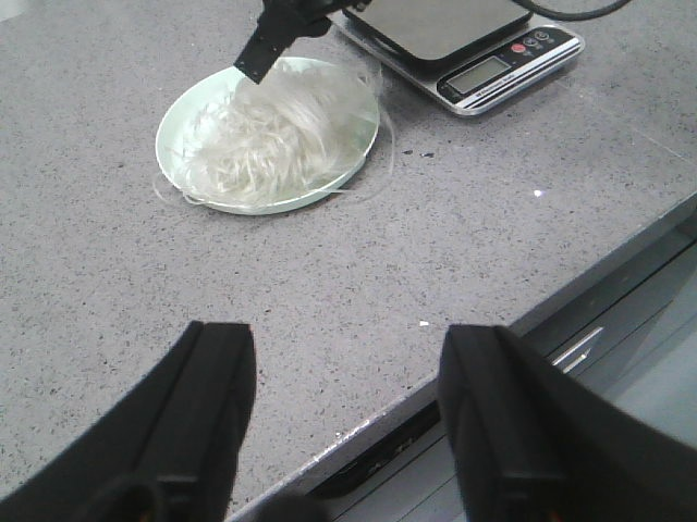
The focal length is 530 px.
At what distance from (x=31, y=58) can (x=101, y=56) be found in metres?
0.081

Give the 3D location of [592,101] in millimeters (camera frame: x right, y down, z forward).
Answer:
(203, -113, 449)

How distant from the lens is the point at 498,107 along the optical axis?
1.493 ft

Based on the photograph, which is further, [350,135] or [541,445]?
[350,135]

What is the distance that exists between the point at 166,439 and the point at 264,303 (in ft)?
0.918

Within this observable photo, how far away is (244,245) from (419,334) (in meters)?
0.143

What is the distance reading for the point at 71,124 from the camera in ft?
1.626

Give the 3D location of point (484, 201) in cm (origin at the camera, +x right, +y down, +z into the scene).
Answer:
(9.9, -2.6, 39.3)

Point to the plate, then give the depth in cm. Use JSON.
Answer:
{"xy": [173, 122], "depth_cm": 45.7}

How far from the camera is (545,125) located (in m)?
0.436

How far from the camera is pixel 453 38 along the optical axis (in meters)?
0.461

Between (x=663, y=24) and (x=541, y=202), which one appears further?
(x=663, y=24)

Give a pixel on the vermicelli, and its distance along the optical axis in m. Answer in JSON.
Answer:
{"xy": [279, 135], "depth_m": 0.372}

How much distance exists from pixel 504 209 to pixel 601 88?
0.165m

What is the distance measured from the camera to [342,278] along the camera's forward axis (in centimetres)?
36.2

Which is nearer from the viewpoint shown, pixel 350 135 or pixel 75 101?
pixel 350 135

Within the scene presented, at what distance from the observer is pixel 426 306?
0.343 m

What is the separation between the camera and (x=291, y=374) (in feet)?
1.058

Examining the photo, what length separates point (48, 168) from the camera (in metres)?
0.460
